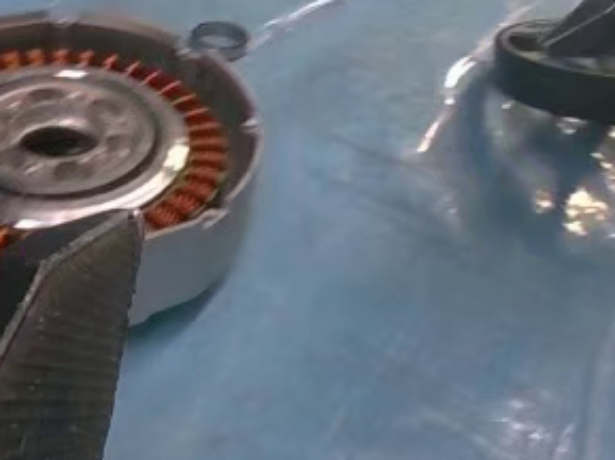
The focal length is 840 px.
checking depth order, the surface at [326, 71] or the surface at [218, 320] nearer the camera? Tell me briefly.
Going with the surface at [218, 320].

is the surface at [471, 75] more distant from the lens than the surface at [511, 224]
yes

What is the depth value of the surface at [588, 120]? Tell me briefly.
0.26 m, roughly.

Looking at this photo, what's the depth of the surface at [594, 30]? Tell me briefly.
Roughly 0.22 m.

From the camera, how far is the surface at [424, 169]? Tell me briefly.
About 0.25 m from the camera.

